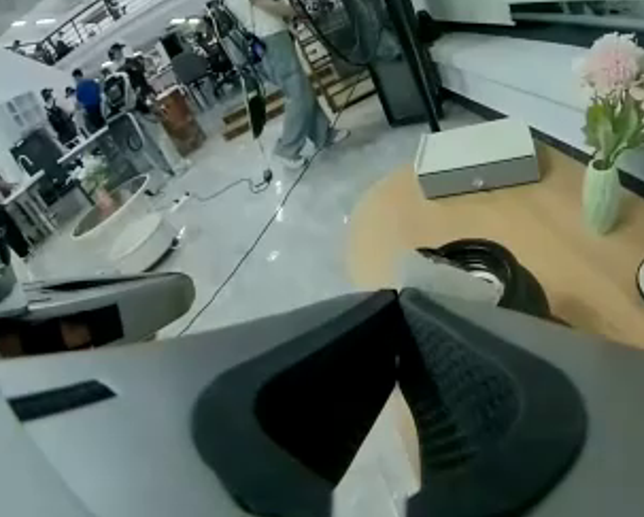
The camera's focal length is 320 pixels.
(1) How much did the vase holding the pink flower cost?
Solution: The photo doesn't show what the vase cost, so I can't tell.
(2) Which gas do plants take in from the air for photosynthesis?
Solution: Carbon dioxide
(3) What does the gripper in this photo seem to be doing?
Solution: Gripping or handling a pale item
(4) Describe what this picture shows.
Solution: A gripper's dark jaws reach toward a round wooden table with a box, a black round object and a flower in a vase, while people stand in a large room beyond.
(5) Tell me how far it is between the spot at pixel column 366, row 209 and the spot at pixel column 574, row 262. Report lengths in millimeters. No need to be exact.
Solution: 450
